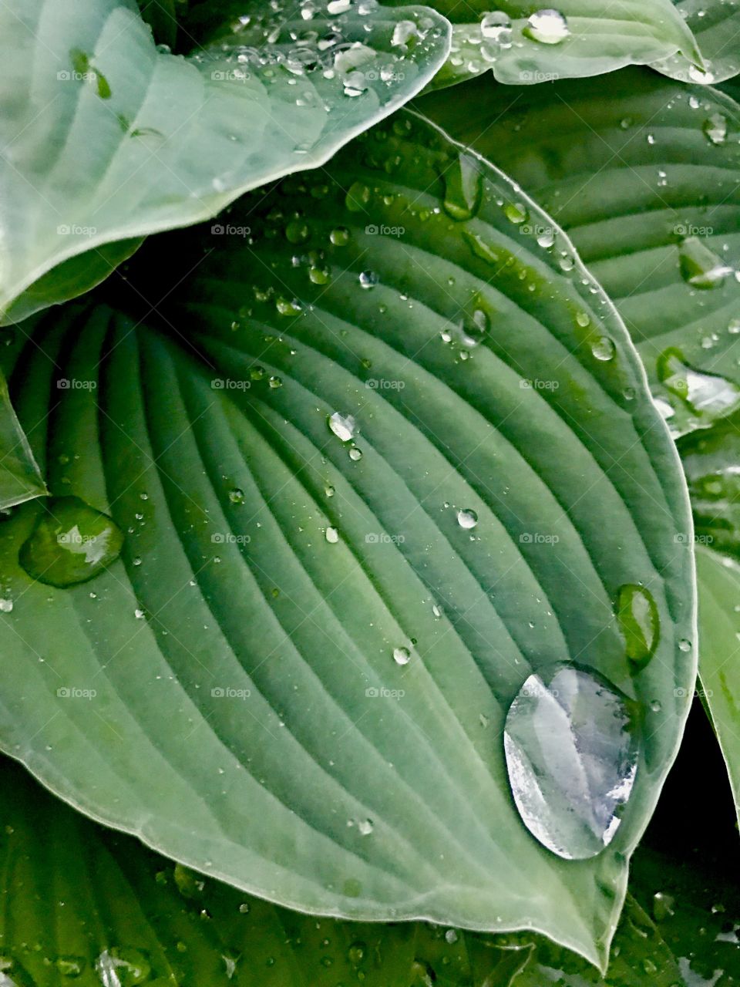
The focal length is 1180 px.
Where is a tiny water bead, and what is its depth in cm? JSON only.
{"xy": [570, 759], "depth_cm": 14.1}
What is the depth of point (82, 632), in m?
0.14
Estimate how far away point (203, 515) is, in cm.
15.1
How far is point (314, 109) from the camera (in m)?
0.14
